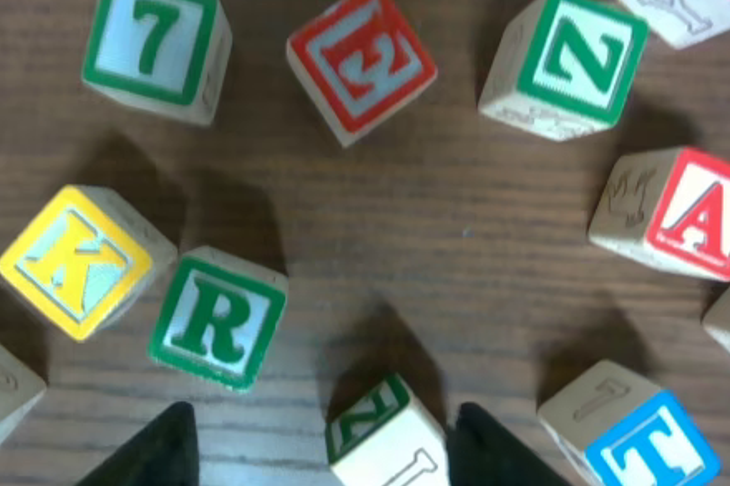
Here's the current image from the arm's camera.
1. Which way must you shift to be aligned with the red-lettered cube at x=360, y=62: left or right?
right
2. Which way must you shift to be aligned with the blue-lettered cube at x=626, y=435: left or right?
right
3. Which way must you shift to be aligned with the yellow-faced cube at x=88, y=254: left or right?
left
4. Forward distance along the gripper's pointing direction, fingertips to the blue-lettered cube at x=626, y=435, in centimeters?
4.0
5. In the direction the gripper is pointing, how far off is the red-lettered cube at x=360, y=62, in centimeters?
7.5
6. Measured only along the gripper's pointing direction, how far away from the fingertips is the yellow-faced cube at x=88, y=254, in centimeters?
5.3
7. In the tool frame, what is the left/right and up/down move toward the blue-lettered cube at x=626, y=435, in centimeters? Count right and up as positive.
[8.6, -4.1]
